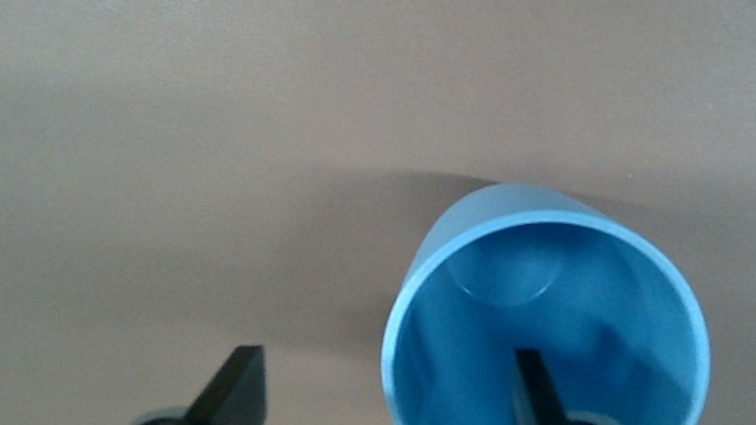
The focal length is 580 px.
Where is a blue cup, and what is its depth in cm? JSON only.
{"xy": [522, 266], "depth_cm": 24.4}
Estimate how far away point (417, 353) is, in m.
0.178
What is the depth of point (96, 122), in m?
0.239
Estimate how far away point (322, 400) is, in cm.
25.4
